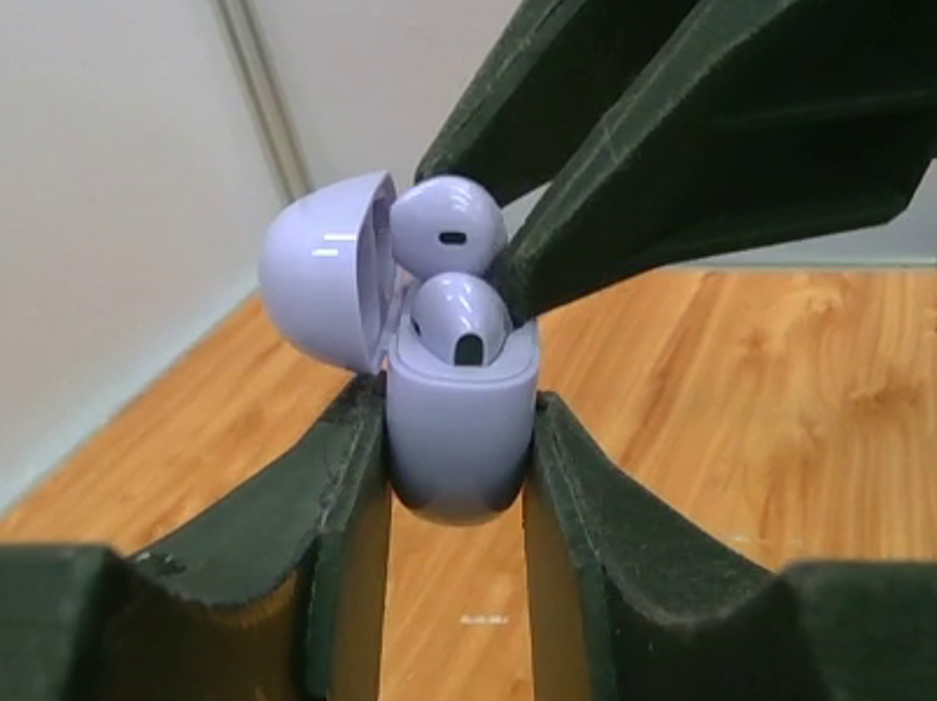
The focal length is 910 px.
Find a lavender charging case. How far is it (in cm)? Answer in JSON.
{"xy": [336, 292], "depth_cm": 11.6}
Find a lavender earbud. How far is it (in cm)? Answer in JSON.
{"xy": [444, 220], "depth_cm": 13.1}
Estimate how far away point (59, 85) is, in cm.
76.0
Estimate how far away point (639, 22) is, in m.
0.148
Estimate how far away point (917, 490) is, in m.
0.491
